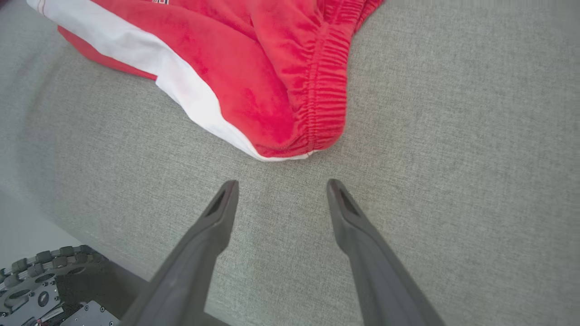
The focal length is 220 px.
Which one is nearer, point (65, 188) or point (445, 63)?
point (445, 63)

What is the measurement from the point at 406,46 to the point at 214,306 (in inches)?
8.37

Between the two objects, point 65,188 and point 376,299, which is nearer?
point 376,299

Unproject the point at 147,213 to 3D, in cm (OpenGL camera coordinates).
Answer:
(-10.2, -3.8, -16.0)

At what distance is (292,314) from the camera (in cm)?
12.7

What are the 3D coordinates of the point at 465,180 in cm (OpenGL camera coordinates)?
(10.0, -1.1, -12.3)

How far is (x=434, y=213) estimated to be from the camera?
0.12 metres

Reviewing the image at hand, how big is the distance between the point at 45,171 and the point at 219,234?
0.22 m

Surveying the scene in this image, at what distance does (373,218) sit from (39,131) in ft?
0.96

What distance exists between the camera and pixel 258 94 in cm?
13.6

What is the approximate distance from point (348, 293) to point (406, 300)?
7.7 cm

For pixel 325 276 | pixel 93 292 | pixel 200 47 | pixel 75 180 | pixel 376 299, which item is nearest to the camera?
pixel 376 299

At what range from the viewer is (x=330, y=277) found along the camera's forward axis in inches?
4.93

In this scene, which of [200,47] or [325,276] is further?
[200,47]

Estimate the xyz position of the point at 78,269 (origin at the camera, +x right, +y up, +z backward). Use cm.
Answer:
(-35.4, -18.2, -35.8)

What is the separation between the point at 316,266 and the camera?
12.8 centimetres

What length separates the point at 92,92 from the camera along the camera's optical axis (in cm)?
18.7

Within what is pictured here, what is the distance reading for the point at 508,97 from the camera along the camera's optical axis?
0.13 m

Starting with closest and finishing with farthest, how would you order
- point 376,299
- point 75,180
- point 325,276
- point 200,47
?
1. point 376,299
2. point 325,276
3. point 200,47
4. point 75,180

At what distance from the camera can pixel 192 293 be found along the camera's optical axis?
60mm

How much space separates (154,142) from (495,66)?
0.789 ft

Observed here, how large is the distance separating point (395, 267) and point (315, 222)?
7.2 centimetres

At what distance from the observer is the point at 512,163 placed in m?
0.12
